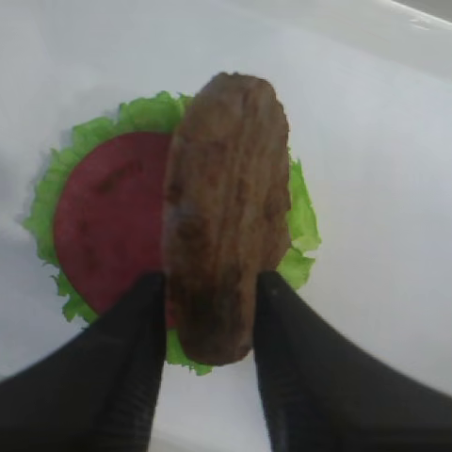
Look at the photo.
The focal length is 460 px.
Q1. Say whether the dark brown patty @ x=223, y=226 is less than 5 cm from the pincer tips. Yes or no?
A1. yes

